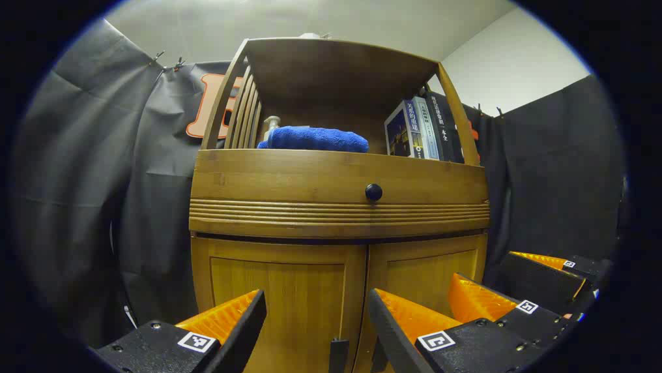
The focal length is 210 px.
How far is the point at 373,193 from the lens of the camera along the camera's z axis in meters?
0.287

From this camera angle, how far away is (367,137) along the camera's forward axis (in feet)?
2.322

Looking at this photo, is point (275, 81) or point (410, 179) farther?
point (275, 81)

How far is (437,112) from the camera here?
468 millimetres

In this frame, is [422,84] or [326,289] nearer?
[326,289]

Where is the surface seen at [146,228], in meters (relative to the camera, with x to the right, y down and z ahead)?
(-0.546, 0.137, 0.425)

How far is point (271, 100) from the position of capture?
27.35 inches

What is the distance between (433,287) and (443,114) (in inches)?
18.10

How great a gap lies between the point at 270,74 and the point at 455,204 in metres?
0.648

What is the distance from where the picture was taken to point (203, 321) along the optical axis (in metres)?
0.073

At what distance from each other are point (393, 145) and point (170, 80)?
95.4cm

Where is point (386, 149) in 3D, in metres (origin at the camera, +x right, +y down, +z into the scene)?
(0.196, -0.149, 0.701)

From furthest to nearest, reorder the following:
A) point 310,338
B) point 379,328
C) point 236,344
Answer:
point 310,338, point 379,328, point 236,344

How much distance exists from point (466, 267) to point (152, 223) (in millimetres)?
808

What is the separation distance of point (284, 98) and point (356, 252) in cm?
65.3

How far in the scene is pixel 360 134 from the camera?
0.706 meters

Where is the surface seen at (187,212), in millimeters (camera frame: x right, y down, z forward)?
(-440, 87, 526)

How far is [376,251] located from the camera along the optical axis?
29.2 centimetres

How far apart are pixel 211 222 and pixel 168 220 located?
397 millimetres

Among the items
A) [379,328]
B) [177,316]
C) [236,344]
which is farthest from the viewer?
[177,316]

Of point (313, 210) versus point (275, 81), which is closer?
point (313, 210)

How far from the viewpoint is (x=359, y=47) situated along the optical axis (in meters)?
0.451

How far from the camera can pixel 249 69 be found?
50.2cm
